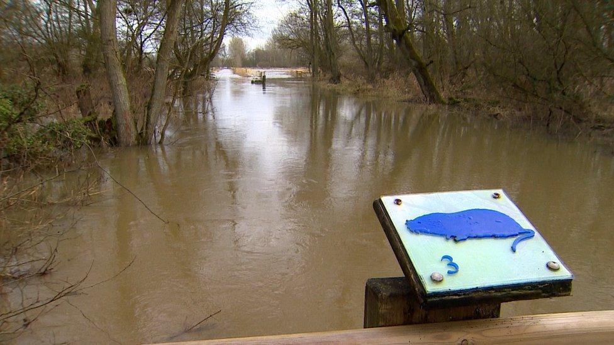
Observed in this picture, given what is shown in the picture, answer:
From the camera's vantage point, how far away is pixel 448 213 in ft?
4.80

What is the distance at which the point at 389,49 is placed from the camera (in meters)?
25.5

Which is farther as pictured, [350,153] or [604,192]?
[350,153]

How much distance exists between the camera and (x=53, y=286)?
3518mm

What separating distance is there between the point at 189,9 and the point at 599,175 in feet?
50.5

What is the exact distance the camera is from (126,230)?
4.66 metres

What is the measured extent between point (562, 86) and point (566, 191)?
19.2 feet

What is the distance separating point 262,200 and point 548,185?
4780 mm

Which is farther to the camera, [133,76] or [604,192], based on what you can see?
[133,76]

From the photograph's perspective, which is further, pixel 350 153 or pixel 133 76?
pixel 133 76

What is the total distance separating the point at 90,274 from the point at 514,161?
7.74 metres

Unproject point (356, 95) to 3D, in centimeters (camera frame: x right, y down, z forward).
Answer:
(293, -455, 2277)

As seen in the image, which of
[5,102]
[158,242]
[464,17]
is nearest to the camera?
[158,242]

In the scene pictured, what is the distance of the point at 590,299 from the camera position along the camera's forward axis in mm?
3422

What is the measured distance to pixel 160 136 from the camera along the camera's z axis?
9.73 metres

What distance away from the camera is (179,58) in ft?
45.0

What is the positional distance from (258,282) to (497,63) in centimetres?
1207

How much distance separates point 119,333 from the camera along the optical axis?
2.98m

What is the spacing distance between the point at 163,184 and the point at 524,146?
26.8ft

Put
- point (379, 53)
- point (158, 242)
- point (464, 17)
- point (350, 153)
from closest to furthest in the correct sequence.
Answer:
point (158, 242)
point (350, 153)
point (464, 17)
point (379, 53)

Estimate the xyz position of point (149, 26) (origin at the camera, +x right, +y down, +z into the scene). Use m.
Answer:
(-4.35, -4.05, 10.59)

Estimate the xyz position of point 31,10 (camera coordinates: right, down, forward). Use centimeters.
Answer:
(-389, -228, 542)

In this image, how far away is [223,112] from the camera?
48.6 ft
